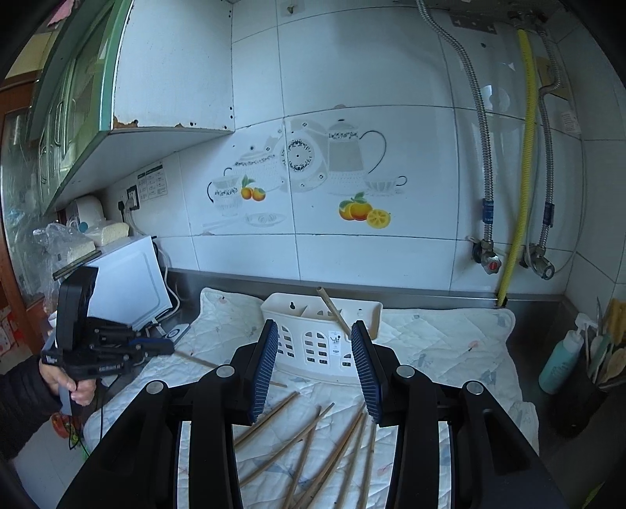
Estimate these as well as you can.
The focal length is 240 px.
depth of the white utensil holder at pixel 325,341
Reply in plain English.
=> It's roughly 36.2 centimeters from the lens.
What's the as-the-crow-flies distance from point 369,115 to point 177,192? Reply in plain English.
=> 53.9 centimeters
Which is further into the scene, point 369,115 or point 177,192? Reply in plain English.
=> I'd go with point 177,192.
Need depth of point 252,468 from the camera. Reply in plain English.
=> The depth is 24.1 centimeters.
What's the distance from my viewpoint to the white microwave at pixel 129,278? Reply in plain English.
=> 52.1 centimeters, roughly.
